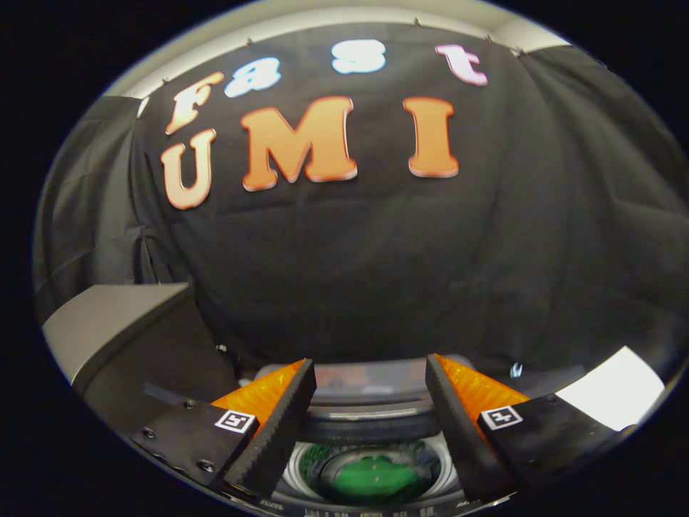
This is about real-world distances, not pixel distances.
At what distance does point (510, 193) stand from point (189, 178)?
1246 mm

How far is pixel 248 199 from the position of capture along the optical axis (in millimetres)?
751

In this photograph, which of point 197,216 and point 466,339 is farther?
point 466,339

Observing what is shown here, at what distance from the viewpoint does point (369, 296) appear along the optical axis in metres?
0.845

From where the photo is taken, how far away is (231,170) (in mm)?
712

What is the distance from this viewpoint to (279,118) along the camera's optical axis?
25.25 inches

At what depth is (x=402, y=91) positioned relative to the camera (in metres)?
0.581

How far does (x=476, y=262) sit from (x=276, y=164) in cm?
82.9

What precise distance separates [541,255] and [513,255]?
138 mm

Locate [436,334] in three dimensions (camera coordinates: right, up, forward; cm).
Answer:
(39.0, -37.9, 88.9)

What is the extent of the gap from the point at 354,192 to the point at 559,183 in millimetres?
836

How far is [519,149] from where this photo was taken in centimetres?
58.7

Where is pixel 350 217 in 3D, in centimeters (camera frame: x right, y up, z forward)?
(1.8, 15.3, 75.5)

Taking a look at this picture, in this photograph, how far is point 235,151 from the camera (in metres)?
0.684

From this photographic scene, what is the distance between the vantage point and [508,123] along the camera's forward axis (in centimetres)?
55.8

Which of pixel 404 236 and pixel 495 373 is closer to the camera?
pixel 404 236

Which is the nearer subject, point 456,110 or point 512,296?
point 456,110
